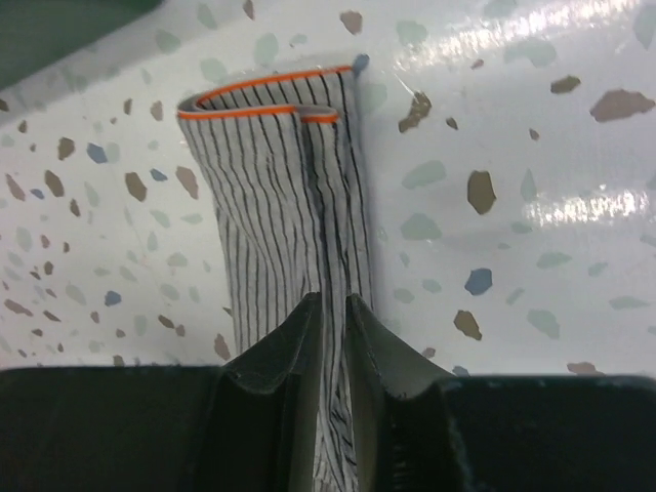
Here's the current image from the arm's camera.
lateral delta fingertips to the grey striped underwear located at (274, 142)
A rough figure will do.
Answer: 3 cm to the left.
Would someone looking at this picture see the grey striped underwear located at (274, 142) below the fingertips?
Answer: No.
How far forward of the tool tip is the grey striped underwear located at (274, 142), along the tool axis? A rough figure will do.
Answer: 8 cm.
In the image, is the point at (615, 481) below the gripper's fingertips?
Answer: Yes.
